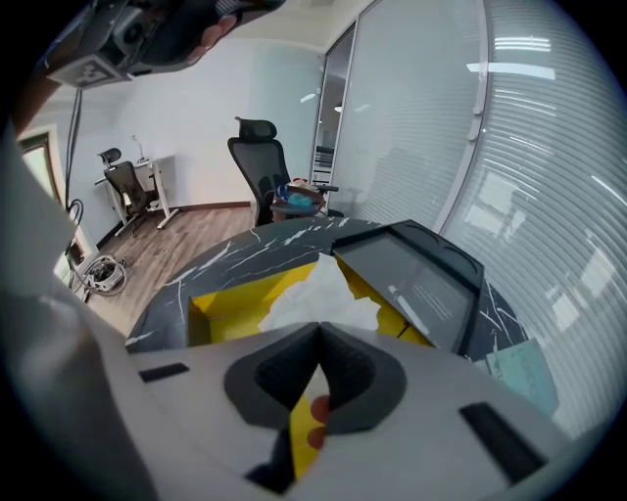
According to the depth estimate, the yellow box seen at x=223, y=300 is 0.15 m from the camera.
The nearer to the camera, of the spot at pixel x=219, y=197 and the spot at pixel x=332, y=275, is the spot at pixel x=332, y=275.
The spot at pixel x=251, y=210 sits 2.07 m from the camera.
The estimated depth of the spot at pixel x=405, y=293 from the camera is 0.17 m.
